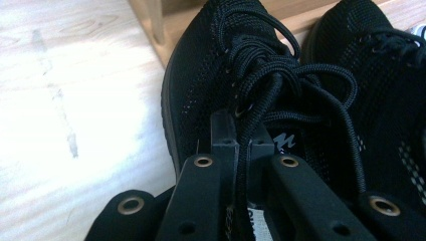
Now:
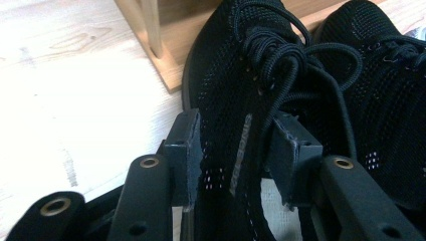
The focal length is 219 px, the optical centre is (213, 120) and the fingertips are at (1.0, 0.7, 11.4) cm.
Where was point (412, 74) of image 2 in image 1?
[397, 63]
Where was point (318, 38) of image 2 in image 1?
[315, 34]
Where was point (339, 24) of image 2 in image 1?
[335, 19]
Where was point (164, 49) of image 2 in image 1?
[166, 37]
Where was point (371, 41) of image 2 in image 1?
[362, 34]
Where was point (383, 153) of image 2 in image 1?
[364, 136]
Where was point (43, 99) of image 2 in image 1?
[52, 79]
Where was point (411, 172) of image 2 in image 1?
[389, 153]
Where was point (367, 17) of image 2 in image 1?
[362, 12]
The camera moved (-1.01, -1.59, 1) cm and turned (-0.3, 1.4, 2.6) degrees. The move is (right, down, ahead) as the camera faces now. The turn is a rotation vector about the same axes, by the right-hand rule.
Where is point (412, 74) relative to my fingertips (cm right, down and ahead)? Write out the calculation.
In image 1: (397, 63)
Lens distortion: small
Without the rotation = (397, 63) rotated by (0.3, -1.4, -2.6) degrees = (386, 55)
Disparity in x = 386 − 412 = -26 px
Pixels from centre = 386 − 213 = 173 px
Depth = (focal length × move right − pixels from centre × move ahead) ÷ disparity = (219 × (-1.01) − 173 × 1) ÷ (-26) = (-221.19 − 173) ÷ (-26) = -394.19 ÷ (-26) = 15.2 cm
Right of the camera ≈ 14.0 cm
Down from the camera ≈ -3.2 cm
Offset = (right, down, depth) − fingertips = (14.0, -3.2, 15.2) − (1.0, 0.7, 11.4) = (13.0, -3.9, 3.8) cm
Would closing now pinch that exact spot? no
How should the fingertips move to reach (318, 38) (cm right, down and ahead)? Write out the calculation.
In image 1: (315, 34)
Lens distortion: small, but the parallax is too slight for a reliable depth
Depth ≈ 23.4 cm
Right of the camera ≈ 11.4 cm
Down from the camera ≈ -8.9 cm
Offset = (right, down, depth) − fingertips = (11.4, -8.9, 23.4) − (1.0, 0.7, 11.4) = (10.4, -9.6, 12.0) cm
Would closing now pinch that exact spot? no
